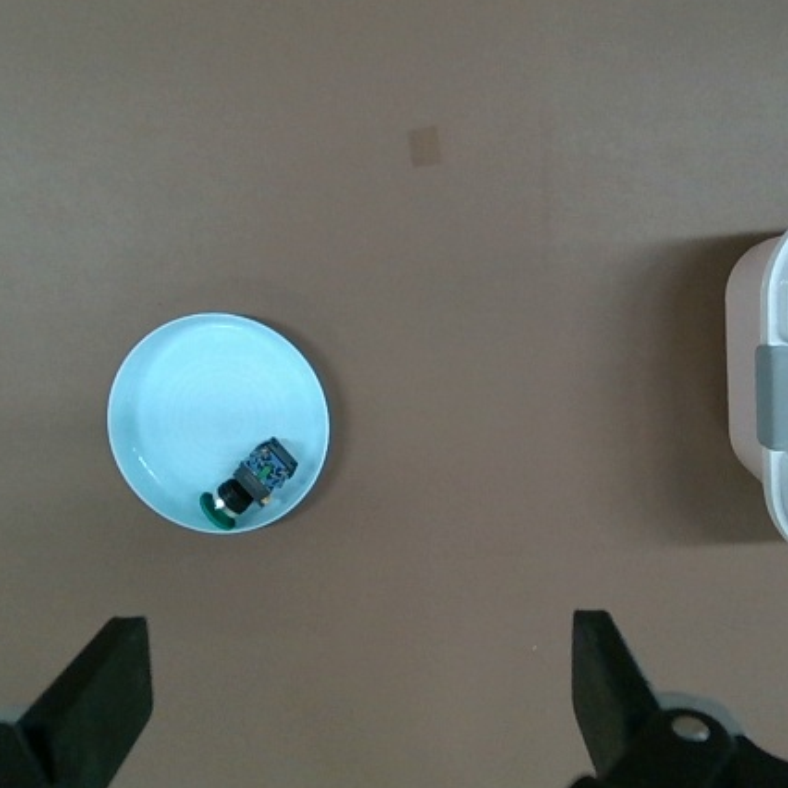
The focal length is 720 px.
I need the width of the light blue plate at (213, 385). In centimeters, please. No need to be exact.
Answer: Around 18 centimeters, I'd say.
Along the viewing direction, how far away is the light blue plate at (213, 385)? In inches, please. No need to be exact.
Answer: Looks like 24 inches.
